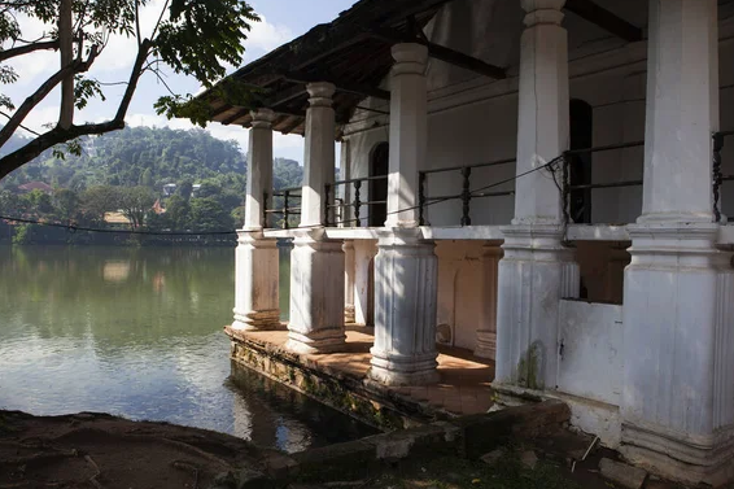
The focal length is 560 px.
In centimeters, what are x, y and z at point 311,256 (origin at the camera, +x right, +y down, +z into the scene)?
(-104, 22, 1065)

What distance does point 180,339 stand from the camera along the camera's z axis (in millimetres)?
17101

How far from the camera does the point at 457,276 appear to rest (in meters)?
11.7

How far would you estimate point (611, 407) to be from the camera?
17.8 ft

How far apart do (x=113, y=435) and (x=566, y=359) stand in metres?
4.84

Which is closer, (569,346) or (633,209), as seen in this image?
(569,346)

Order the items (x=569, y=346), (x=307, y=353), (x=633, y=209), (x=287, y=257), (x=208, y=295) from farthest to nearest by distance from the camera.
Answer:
1. (x=287, y=257)
2. (x=208, y=295)
3. (x=307, y=353)
4. (x=633, y=209)
5. (x=569, y=346)

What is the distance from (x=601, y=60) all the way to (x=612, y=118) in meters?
0.92

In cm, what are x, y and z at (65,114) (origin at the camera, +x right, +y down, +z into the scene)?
(-329, -141, 613)

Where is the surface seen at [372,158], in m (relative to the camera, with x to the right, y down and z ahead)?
(0.14, -2.06, 13.57)

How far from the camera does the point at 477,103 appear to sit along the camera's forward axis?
34.9 ft

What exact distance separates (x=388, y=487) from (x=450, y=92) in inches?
338

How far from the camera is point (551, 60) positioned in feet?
20.3

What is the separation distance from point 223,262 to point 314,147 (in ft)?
136

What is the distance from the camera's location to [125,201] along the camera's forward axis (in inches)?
2508

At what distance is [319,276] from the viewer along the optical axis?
10709mm

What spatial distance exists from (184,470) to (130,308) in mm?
20077

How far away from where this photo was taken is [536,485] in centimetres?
432

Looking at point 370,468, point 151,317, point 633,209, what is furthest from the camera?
point 151,317

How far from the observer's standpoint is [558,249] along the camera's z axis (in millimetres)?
6045

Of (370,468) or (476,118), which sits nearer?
(370,468)

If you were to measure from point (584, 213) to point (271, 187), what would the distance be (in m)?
7.09

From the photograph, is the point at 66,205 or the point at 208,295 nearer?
the point at 208,295
